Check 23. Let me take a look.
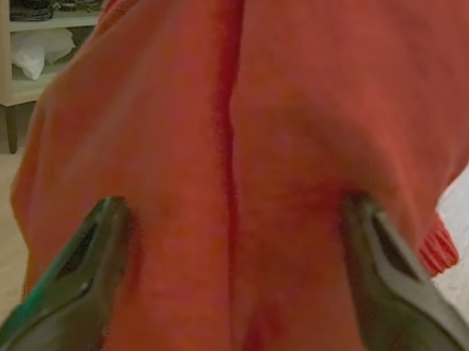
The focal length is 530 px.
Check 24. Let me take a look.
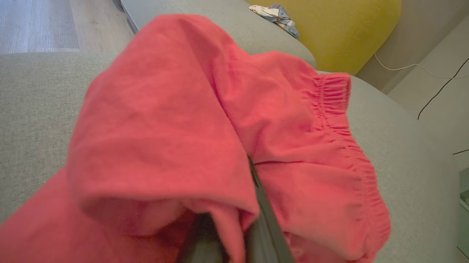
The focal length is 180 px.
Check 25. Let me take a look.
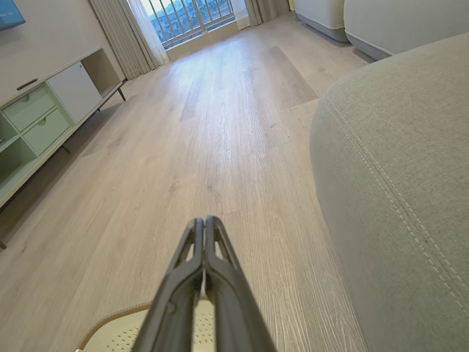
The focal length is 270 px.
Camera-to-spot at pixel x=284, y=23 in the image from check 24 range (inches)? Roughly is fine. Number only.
30
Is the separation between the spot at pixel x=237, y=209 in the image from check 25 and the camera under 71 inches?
yes
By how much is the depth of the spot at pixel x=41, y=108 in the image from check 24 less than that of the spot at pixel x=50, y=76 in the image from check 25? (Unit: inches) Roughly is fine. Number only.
58
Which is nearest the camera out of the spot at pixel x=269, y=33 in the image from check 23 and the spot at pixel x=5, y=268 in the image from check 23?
spot at pixel x=269, y=33 in the image from check 23
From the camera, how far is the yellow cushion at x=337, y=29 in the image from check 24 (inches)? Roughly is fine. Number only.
30
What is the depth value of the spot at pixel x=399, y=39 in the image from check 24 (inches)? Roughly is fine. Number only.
33
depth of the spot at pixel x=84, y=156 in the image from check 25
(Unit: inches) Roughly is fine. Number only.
69
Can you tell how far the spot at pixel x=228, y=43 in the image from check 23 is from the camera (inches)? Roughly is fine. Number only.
5
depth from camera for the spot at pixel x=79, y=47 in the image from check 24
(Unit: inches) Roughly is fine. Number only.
34
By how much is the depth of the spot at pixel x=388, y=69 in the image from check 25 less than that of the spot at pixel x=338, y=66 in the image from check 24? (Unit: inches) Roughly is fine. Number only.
17
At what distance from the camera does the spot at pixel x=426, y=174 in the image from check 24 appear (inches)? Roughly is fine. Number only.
12
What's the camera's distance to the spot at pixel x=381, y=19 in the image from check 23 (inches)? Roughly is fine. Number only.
5
